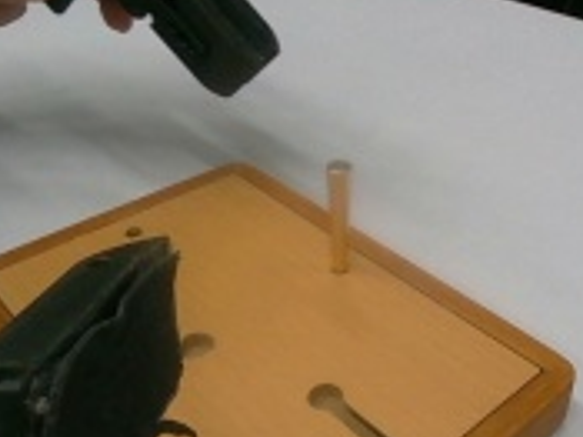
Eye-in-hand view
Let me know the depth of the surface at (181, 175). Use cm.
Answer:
Roughly 35.1 cm
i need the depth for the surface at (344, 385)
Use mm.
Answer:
Roughly 203 mm
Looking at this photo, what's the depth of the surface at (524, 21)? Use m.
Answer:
Roughly 0.521 m
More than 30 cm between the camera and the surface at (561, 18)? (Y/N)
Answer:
Y
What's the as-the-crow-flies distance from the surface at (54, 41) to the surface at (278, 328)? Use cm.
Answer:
Roughly 35.9 cm
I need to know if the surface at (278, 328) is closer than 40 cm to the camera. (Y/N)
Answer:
Y
